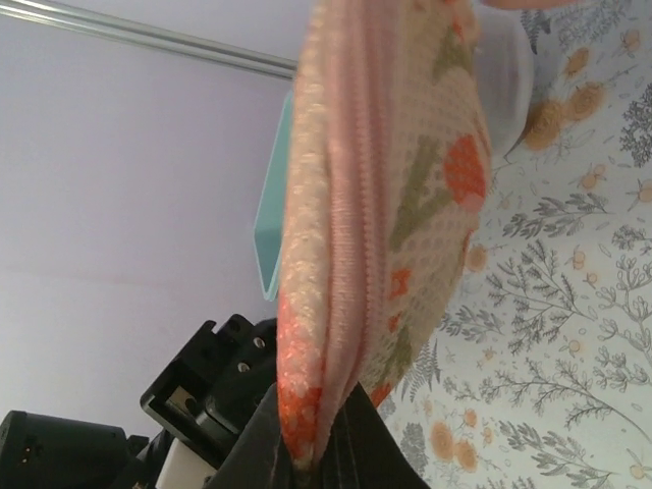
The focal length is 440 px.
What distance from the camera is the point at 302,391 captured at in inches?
3.08

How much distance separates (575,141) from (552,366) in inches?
7.36

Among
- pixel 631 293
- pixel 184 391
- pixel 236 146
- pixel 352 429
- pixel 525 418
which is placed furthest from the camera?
pixel 236 146

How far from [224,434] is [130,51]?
0.792 meters

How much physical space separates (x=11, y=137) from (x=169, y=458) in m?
0.724

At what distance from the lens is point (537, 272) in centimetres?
39.0

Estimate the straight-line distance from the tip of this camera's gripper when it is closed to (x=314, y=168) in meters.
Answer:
0.051

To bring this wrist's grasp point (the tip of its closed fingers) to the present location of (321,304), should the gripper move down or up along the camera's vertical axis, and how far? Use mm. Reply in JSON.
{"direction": "up", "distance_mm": 23}

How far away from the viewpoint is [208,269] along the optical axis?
0.802 m

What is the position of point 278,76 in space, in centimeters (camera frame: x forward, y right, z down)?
(87.9, -9.6, -33.7)

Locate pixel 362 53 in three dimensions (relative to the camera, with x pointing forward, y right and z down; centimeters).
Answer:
(9.6, 0.8, -4.2)

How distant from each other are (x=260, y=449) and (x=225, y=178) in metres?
0.800

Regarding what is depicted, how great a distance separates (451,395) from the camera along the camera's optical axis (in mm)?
476

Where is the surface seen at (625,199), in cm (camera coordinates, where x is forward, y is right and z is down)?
(32.5, 21.7, -3.3)

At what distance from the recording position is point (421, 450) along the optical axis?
51.5 cm

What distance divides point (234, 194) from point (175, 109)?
0.188 m

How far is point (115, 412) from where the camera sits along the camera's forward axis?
28.59 inches

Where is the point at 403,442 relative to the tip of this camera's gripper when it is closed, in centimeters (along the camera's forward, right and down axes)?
(45.3, 9.9, 21.4)

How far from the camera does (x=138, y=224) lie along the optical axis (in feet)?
2.498

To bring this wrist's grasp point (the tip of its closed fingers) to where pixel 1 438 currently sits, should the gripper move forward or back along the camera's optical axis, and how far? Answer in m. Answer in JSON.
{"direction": "forward", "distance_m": 0.104}

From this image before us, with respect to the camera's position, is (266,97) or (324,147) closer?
(324,147)

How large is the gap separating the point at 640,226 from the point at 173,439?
0.330 m

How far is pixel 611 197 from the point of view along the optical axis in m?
0.335

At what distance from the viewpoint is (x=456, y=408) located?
1.531 ft

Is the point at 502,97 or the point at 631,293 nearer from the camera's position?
the point at 631,293

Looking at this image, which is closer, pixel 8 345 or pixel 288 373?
pixel 288 373

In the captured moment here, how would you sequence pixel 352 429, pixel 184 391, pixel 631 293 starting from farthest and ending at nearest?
pixel 631 293
pixel 184 391
pixel 352 429
